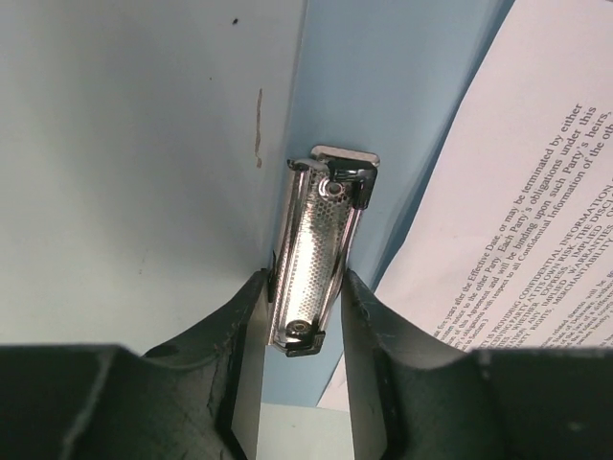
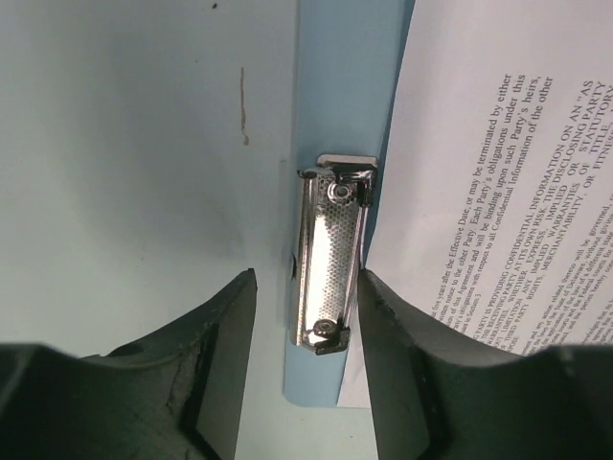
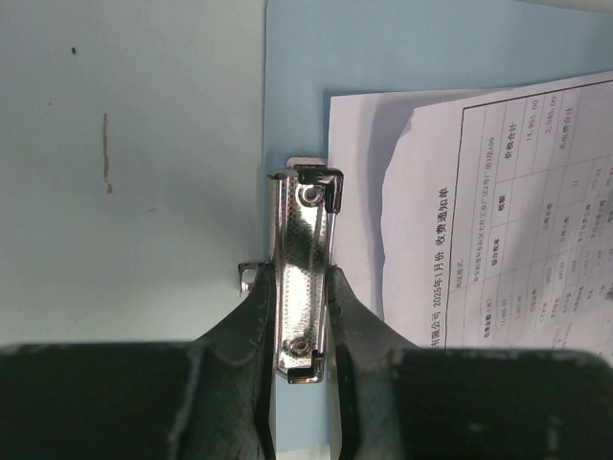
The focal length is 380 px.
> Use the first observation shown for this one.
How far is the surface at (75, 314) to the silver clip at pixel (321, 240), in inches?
5.2
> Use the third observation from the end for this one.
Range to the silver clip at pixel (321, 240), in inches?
5.5
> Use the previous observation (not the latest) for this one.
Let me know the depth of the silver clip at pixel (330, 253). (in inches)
6.2
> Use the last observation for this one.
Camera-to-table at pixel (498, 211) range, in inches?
7.4
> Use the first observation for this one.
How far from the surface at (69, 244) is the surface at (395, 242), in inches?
5.3
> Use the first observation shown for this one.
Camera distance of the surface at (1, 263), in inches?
6.3
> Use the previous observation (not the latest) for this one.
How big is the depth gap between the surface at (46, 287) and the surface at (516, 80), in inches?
2.1
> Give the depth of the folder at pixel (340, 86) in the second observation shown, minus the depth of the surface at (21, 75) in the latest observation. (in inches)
1.1
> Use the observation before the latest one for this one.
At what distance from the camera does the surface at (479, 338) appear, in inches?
8.1
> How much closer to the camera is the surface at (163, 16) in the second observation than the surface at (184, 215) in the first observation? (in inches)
1.2
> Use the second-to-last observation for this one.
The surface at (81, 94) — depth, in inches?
5.0
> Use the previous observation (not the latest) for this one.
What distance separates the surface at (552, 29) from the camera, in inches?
4.6
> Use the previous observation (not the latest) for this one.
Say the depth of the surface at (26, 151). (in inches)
5.5
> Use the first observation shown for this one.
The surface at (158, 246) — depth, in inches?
6.1
